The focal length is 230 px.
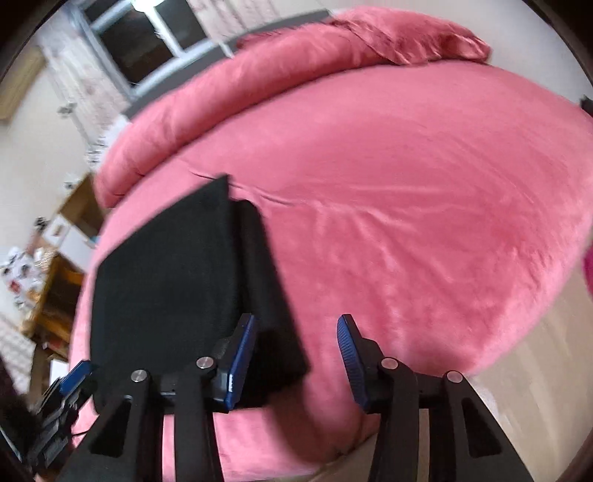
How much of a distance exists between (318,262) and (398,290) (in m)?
0.073

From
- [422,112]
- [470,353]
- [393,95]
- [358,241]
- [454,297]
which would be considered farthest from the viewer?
[393,95]

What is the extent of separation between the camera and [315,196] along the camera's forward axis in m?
0.242

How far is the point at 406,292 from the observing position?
0.154 m

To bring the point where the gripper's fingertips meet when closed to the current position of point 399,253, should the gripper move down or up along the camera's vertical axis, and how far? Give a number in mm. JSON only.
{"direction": "up", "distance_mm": 40}

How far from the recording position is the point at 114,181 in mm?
597

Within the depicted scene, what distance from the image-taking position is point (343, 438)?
0.118m

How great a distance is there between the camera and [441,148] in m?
0.219

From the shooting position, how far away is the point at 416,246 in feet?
0.557

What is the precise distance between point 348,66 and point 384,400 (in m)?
0.817

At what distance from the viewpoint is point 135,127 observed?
22.20 inches

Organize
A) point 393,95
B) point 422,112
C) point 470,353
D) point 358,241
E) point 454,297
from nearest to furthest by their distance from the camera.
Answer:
1. point 470,353
2. point 454,297
3. point 358,241
4. point 422,112
5. point 393,95

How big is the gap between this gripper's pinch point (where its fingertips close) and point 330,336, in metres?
0.046

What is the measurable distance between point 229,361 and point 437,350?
132 mm

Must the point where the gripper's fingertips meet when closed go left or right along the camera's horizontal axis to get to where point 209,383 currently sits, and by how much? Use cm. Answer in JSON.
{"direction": "left", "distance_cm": 3.1}

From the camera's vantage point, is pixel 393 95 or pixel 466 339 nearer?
pixel 466 339

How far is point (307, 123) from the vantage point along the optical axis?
364 mm

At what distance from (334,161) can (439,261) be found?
180mm

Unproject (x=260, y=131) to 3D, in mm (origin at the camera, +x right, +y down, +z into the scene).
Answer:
(-73, -267, 423)

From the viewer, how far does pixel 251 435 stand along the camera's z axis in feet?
0.450

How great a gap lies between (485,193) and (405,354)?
0.181 meters

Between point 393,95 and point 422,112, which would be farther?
point 393,95

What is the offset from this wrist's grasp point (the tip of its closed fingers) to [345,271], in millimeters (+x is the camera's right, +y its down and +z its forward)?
(40, -26, 56)

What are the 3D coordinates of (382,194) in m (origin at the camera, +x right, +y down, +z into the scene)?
(0.089, -0.064, 0.212)

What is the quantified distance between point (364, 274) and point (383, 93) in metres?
0.420

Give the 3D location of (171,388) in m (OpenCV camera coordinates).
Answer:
(-0.043, 0.045, 0.061)
